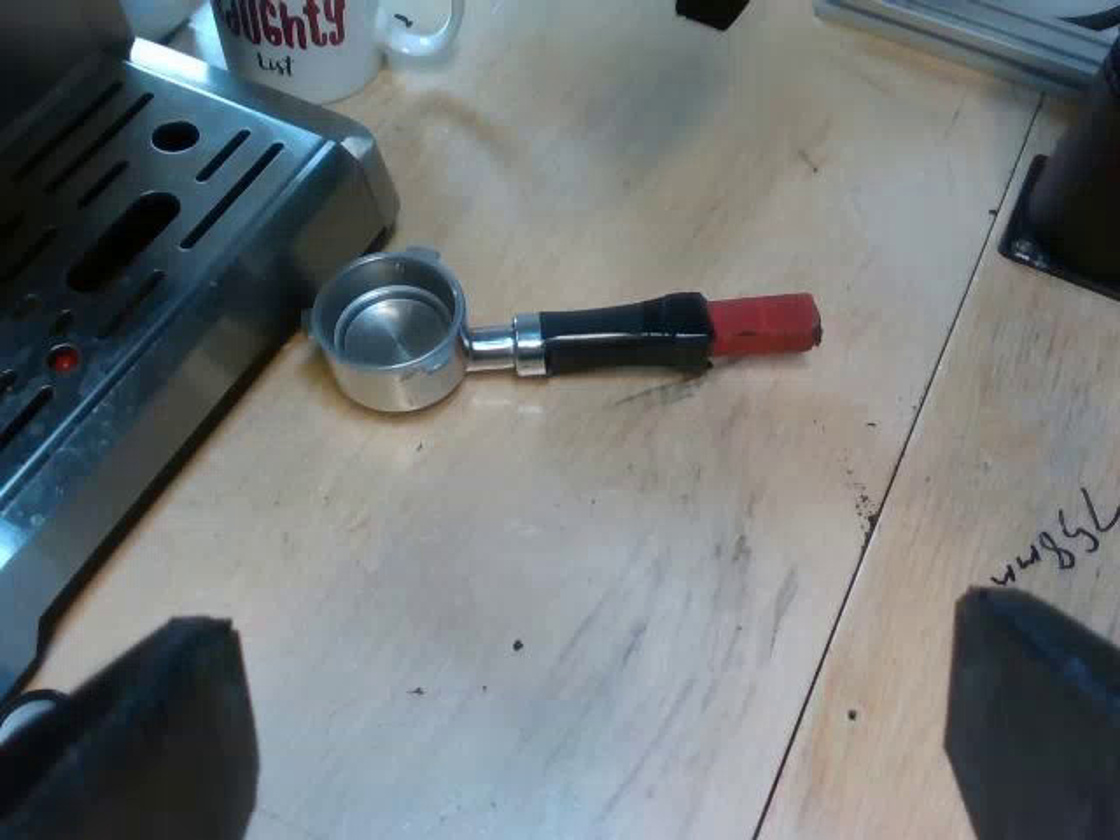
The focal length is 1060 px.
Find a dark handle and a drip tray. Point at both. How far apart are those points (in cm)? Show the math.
Dark handle: at (667, 331), depth ≈ 43.1 cm
Drip tray: at (184, 202), depth ≈ 41.4 cm
Gap across the image ≈ 19.5 cm
Depth gap = 43.1 - 41.4 = 1.7 cm
Straight-line distance = √(gap across the image² + depth gap²) = √(19.5² + 1.7²) = 19.6 cm
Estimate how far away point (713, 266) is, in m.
0.49
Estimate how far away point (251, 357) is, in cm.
42.2
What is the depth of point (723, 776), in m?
0.36
